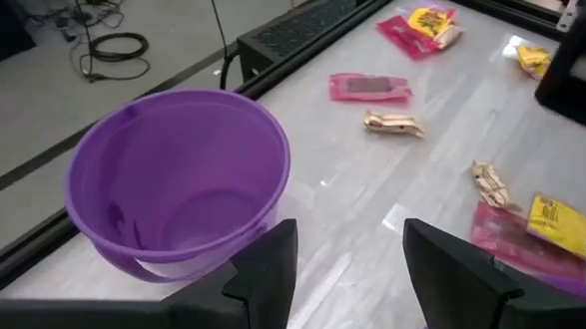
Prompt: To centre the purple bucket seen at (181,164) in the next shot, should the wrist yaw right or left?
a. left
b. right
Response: a

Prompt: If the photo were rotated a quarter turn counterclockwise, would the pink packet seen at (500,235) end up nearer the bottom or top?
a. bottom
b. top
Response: b

